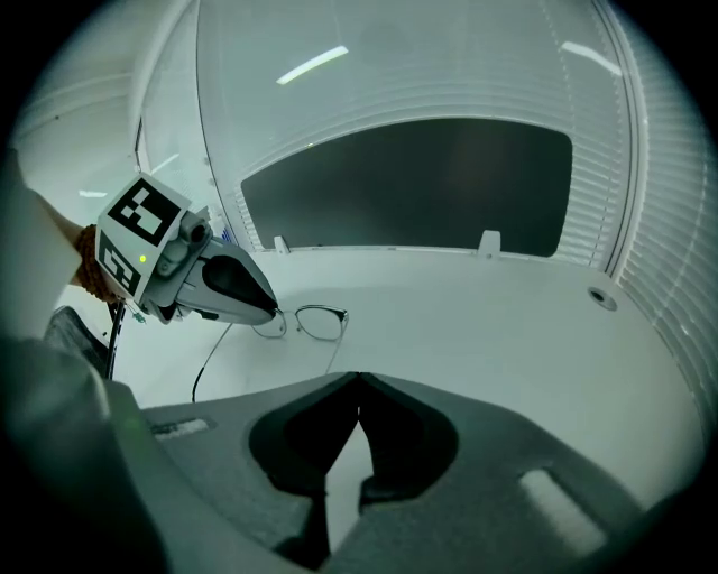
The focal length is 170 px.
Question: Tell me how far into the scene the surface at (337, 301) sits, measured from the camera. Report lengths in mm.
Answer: 266

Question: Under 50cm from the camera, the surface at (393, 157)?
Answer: Yes

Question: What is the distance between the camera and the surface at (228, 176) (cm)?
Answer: 45.5

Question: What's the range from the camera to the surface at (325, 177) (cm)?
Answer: 32.8

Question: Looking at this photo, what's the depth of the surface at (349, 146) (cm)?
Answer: 27.4

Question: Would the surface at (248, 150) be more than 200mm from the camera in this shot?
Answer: Yes

